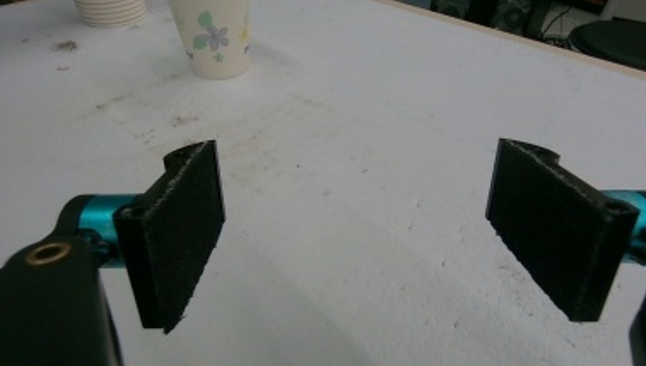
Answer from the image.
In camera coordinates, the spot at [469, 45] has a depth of 39 centimeters.
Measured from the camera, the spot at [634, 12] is 139 centimeters away.
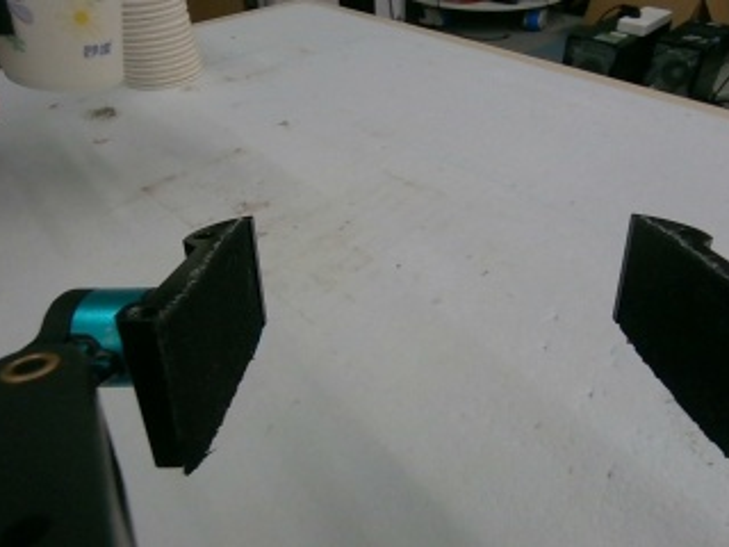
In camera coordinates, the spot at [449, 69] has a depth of 47 centimeters.
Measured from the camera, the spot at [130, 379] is 7 centimeters away.
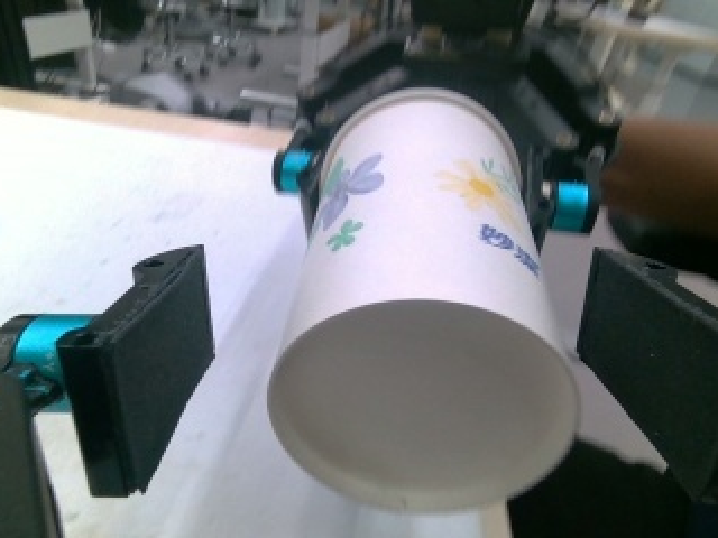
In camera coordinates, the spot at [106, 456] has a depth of 7 centimeters.
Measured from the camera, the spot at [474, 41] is 19 centimeters away.
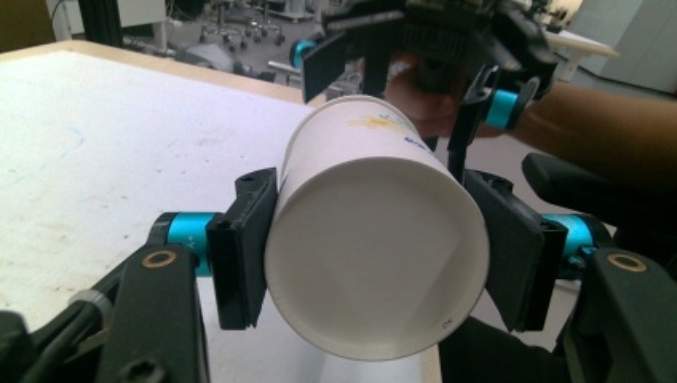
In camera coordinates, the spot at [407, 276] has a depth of 8 centimeters.
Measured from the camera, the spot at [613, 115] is 28 centimeters away.
